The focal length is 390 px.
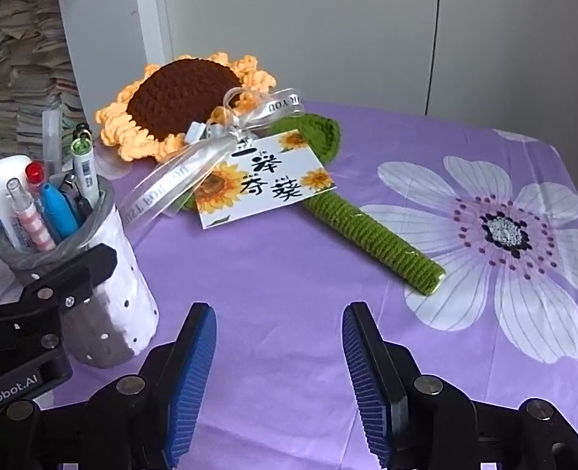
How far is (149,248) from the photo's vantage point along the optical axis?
0.293m

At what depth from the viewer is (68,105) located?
3.049ft

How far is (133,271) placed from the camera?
19.9cm

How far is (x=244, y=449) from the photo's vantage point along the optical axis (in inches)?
7.08

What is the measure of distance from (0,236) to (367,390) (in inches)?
7.24

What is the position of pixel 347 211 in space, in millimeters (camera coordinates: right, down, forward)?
(44, -17, 284)

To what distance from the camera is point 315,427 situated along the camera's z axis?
0.618 ft

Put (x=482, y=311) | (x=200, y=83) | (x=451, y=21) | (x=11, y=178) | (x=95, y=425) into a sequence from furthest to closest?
(x=451, y=21)
(x=200, y=83)
(x=482, y=311)
(x=11, y=178)
(x=95, y=425)

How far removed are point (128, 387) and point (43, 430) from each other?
24 millimetres

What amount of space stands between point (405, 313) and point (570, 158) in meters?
0.630

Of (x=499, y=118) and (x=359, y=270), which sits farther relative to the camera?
(x=499, y=118)

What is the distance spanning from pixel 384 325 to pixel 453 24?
1.777 ft

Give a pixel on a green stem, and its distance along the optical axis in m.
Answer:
(372, 236), 0.270 m

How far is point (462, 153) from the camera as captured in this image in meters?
0.391

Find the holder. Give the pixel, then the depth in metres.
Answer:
(114, 284), 0.182 metres

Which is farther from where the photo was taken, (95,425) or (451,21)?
(451,21)

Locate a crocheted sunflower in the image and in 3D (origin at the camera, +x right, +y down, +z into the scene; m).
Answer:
(183, 97), at (-0.106, -0.137, 0.360)

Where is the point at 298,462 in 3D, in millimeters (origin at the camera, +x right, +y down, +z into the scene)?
(5, 118, 174)

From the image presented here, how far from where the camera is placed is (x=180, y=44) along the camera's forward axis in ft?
2.284

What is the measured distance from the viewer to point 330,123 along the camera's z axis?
38.2 cm
